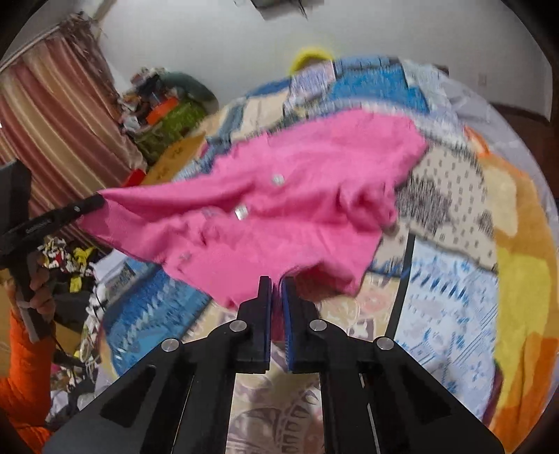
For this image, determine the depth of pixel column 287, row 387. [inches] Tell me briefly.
About 4.3in from the camera.
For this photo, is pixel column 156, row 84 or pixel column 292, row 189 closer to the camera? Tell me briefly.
Closer: pixel column 292, row 189
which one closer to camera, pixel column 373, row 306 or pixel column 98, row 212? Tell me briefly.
That would be pixel column 373, row 306.
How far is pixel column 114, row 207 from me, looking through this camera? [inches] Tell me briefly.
8.6in or so.
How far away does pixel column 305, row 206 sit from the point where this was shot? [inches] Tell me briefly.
Close to 8.1in.
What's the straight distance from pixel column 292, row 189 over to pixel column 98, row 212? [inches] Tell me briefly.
Roughly 9.6in in a straight line.
